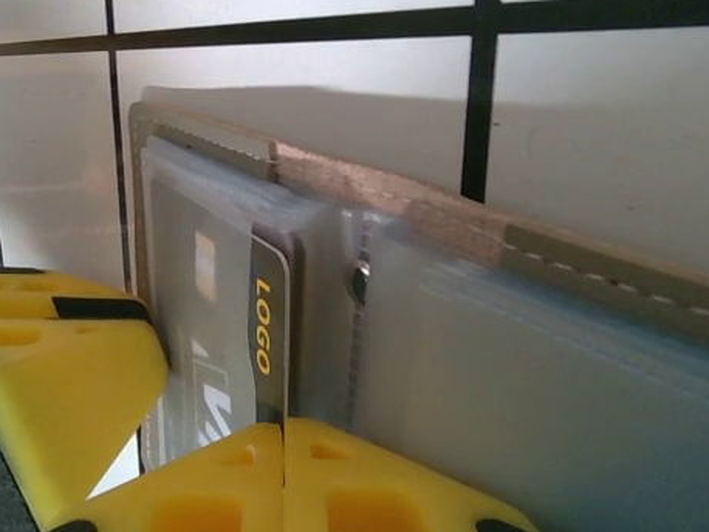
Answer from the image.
- remaining gripper advance to the credit card at x=271, y=316? A rough figure will do. Say it as you would aloud.
- ten millimetres
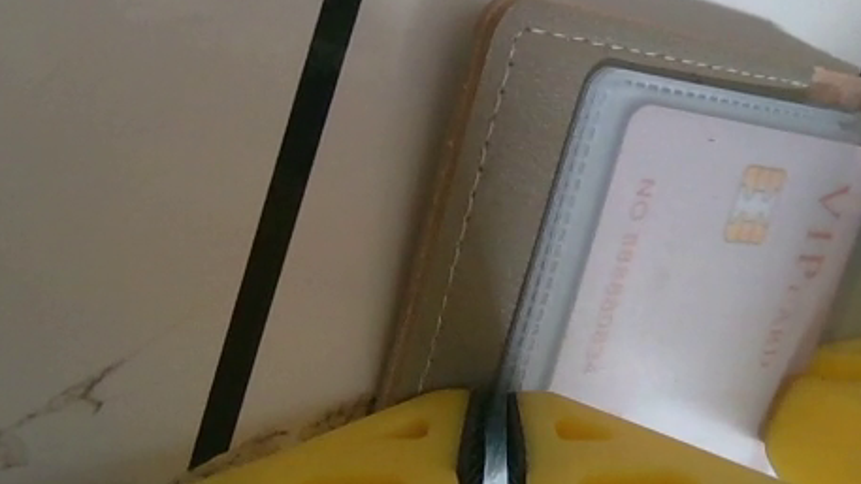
- remaining gripper advance to the card holder at x=496, y=187? A rough figure will do. Say it as you would aloud.
- five millimetres
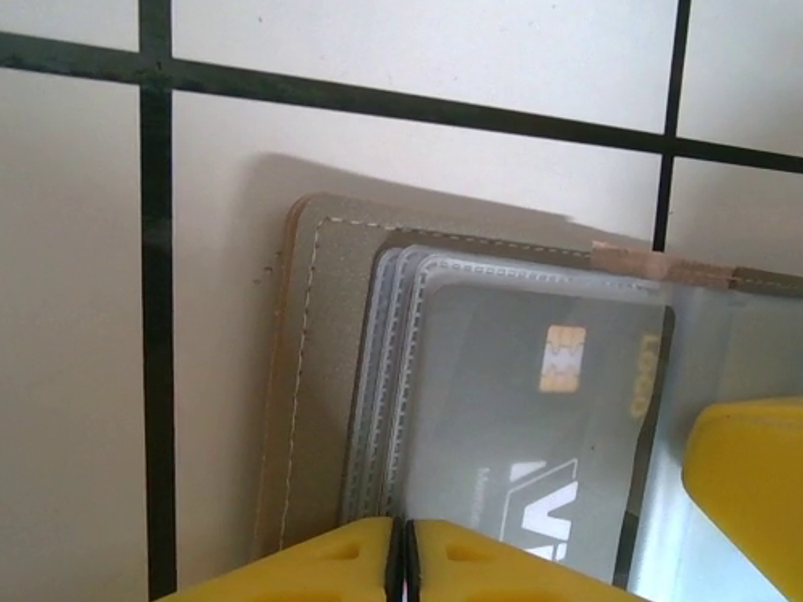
- remaining gripper advance to the gold chip at x=564, y=359? A rough figure will do. Say it as you would aloud.
- twenty-two millimetres
